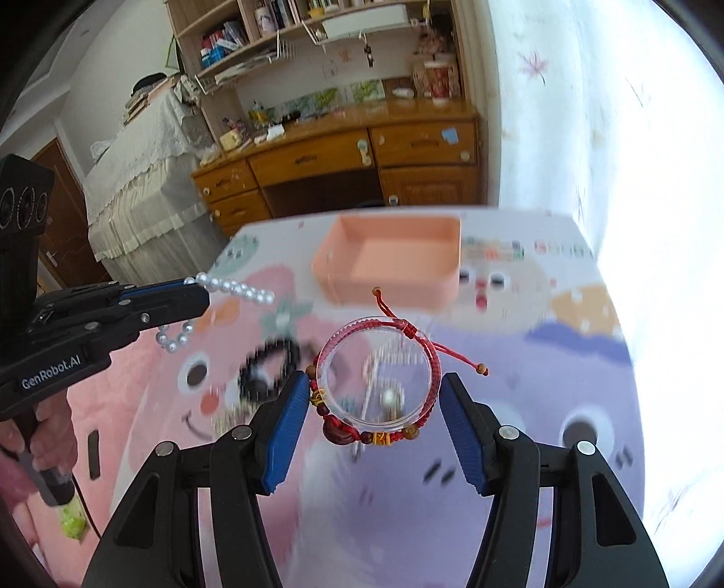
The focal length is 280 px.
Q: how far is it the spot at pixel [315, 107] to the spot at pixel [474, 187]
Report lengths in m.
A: 0.954
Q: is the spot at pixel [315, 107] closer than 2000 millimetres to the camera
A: Yes.
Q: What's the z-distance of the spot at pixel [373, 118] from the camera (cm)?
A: 75.2
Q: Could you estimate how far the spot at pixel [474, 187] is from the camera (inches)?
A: 33.8
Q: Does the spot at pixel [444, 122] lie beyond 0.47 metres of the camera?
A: Yes.
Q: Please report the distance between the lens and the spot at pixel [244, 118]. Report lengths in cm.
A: 115.6
